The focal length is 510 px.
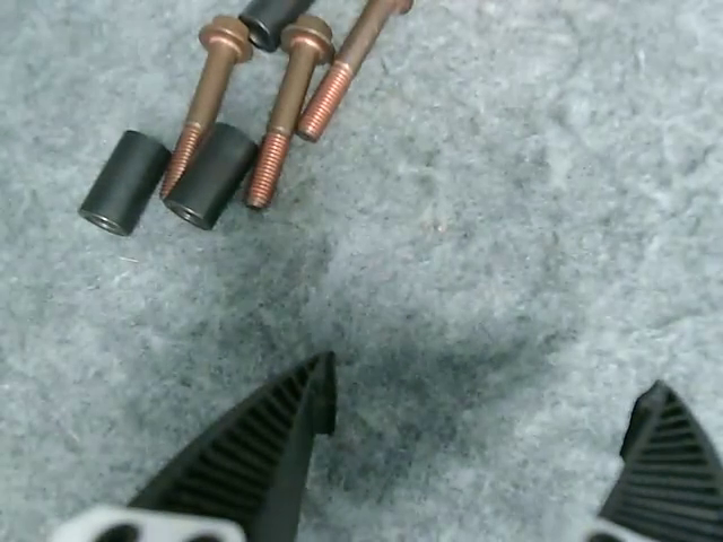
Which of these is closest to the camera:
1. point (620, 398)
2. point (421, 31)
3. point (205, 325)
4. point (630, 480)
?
point (630, 480)

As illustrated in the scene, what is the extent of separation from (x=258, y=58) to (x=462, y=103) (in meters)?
0.083

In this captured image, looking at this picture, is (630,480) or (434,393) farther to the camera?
(434,393)

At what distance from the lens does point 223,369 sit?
0.161 meters

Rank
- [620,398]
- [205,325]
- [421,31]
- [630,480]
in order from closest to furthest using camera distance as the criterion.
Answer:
[630,480] → [620,398] → [205,325] → [421,31]

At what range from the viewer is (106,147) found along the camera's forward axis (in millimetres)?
195

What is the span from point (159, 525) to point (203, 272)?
0.112 m

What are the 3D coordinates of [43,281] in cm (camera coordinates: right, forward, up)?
(-11.6, 17.9, -0.4)

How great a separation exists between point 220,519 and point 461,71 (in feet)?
0.547

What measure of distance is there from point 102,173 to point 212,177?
41mm

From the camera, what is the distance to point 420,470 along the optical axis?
14.5 centimetres

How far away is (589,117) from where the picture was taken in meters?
0.177

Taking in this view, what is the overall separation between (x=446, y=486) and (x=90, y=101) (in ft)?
0.637

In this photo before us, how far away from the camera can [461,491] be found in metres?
0.143

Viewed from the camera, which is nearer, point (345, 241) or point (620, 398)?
point (620, 398)

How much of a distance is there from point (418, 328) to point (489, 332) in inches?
0.86

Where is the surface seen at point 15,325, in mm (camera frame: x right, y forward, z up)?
(-123, 175, -19)

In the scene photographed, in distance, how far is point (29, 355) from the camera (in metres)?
0.170

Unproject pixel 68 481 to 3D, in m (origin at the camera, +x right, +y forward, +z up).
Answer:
(-0.093, 0.155, -0.064)

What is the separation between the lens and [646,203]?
0.164 meters

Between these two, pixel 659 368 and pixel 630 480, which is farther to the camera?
pixel 659 368

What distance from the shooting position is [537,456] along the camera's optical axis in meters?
0.143

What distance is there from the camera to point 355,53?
7.35 inches
